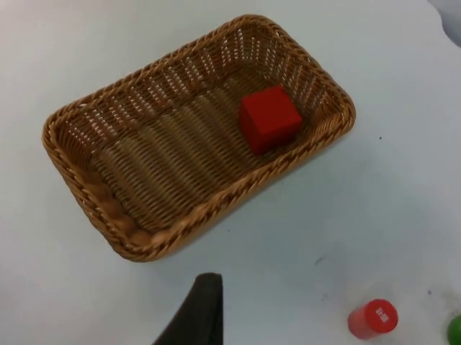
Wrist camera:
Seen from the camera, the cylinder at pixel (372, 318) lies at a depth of 37.8 cm.
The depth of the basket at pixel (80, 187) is 42.1 cm.
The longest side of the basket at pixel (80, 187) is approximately 29.7 cm.
